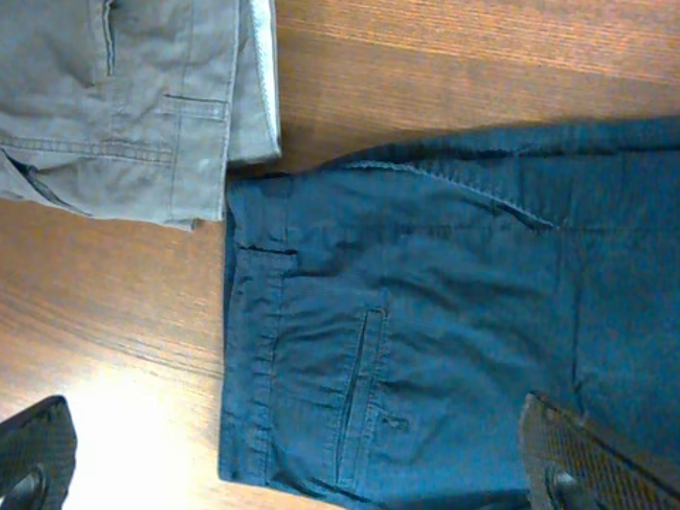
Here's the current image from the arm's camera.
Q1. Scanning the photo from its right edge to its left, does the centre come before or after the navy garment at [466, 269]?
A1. after

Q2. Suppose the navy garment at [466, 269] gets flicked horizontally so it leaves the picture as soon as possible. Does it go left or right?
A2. right

